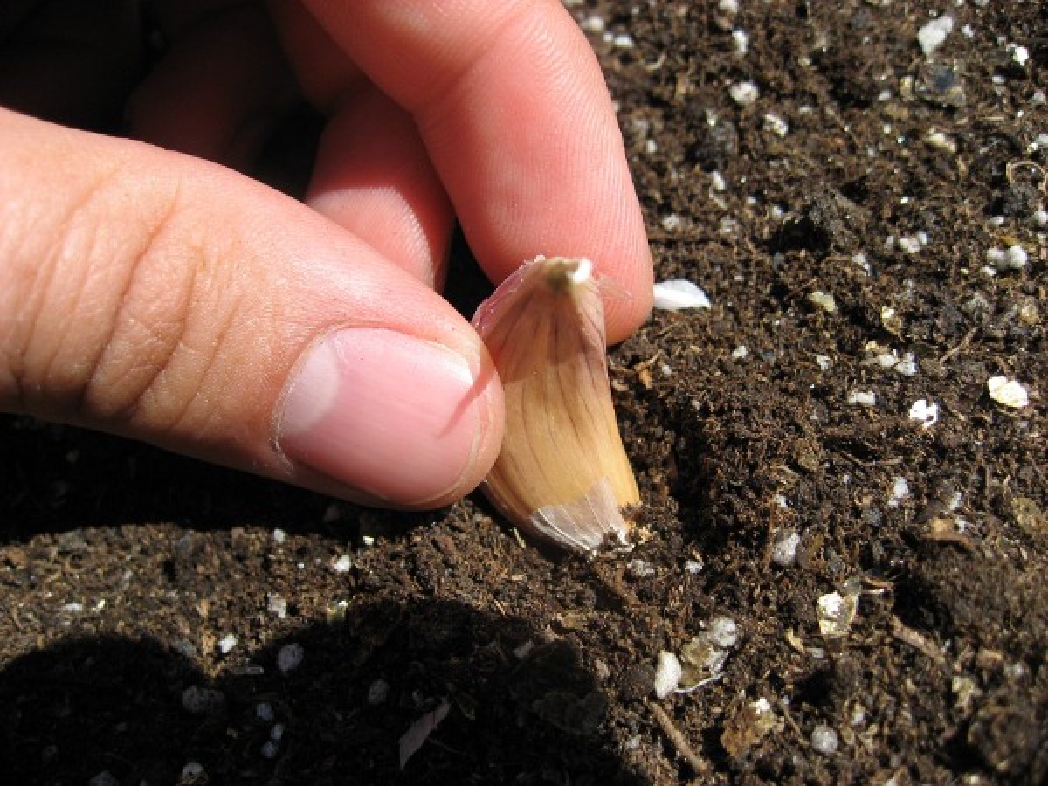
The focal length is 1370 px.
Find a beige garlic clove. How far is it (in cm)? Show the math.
Position in the image: (558, 407)
Edge pixels: (537, 257), (575, 551)
Size in the image = √((575 − 537)² + (551 − 257)²) = 296 px
True size ≈ 2.3 cm
Distance from the camera = focal length × true size / size in the image = 1370 × 2.3 / 296 = 10.6 cm
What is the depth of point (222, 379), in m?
0.10
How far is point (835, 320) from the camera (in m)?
0.11
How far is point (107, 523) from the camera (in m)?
0.11
